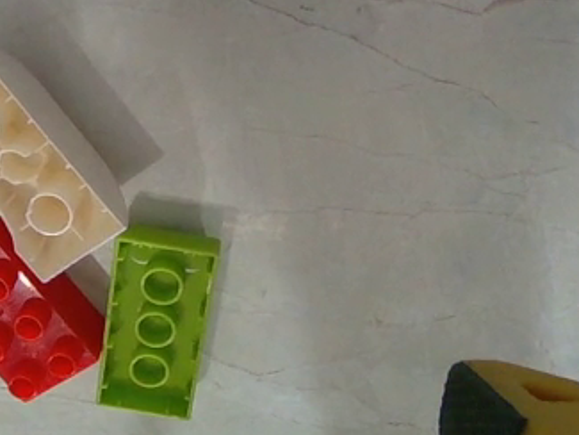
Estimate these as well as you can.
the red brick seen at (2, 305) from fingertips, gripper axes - left: 2.4 in; down: 2.7 in; forward: 4.0 in
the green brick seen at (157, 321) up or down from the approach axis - down
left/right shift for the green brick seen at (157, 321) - left: 0.6 in
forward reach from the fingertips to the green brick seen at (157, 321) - 4.3 in
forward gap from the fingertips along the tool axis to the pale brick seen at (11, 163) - 4.1 in
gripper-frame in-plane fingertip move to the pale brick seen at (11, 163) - left: 2.1 in; down: 0.8 in
